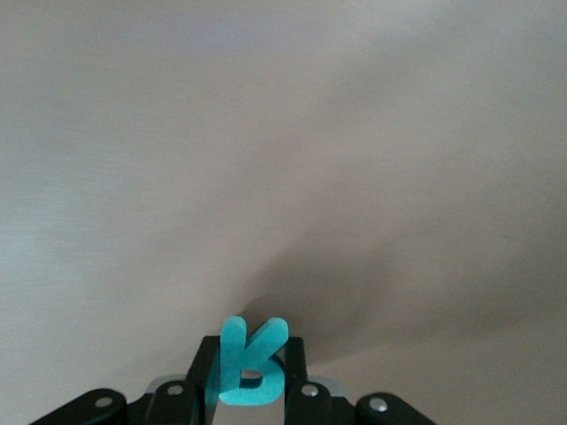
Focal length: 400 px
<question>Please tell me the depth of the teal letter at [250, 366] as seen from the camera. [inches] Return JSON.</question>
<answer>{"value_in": 5.6}</answer>
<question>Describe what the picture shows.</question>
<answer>A black gripper at the bottom edge holds a small teal letter-shaped piece in front of a plain, pale grey-beige surface with soft shadows.</answer>
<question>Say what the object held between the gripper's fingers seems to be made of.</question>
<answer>Plastic or foam</answer>
